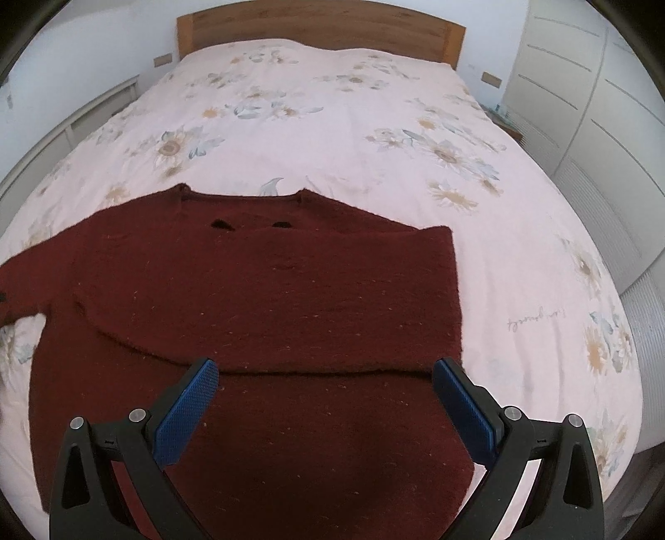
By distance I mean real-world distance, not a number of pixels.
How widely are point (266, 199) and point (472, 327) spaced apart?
0.28 metres

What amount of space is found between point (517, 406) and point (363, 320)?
0.627ft

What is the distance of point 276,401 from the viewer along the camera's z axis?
180 mm

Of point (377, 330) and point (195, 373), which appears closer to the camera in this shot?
point (195, 373)

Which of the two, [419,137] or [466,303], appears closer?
[466,303]

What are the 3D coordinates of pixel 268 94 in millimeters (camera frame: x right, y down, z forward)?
(-180, -569, 599)

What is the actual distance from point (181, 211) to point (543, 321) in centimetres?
48.4

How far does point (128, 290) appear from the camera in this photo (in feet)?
0.70

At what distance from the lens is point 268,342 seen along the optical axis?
204mm

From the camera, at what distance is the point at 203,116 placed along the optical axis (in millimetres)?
490

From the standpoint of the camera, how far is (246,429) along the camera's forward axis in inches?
6.52

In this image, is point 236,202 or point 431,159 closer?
point 236,202

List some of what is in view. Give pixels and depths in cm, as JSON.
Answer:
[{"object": "dark red sweater", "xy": [266, 316], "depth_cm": 21.7}, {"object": "floral bedspread", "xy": [333, 125], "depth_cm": 46.0}]

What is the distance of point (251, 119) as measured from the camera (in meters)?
0.47

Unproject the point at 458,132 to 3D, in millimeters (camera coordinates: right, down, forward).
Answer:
(359, -419, 551)

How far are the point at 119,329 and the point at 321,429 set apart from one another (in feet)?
0.70

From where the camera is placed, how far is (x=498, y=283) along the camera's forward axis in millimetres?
268

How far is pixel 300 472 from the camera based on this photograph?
15.2cm
